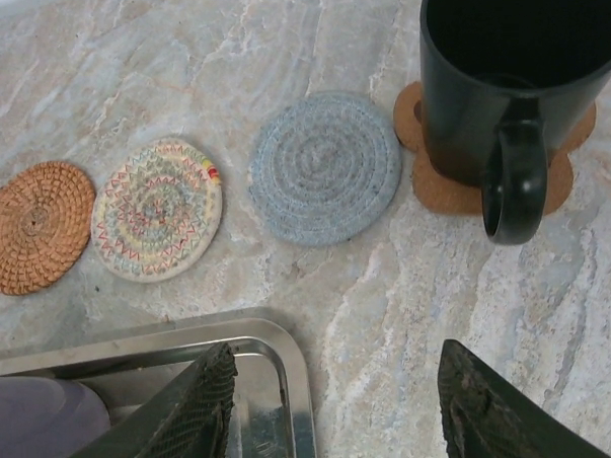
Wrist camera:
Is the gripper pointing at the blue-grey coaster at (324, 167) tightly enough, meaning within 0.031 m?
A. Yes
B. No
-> A.
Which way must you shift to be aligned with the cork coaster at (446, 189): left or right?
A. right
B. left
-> A.
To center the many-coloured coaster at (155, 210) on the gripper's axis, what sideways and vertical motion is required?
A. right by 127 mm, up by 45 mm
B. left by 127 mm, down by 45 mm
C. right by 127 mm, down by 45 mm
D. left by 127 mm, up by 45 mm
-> B.
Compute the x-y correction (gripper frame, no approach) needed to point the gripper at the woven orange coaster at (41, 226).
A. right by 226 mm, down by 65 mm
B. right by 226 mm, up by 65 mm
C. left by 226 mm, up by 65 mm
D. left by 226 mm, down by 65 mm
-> D.
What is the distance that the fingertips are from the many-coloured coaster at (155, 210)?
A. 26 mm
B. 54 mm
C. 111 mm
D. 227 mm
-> D.
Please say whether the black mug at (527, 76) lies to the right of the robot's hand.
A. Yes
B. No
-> A.
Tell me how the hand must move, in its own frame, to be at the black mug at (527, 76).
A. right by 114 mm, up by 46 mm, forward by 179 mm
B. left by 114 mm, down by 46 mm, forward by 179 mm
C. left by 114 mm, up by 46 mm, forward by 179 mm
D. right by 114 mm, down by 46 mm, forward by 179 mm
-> A.
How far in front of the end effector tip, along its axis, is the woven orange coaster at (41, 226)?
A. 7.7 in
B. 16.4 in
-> A.
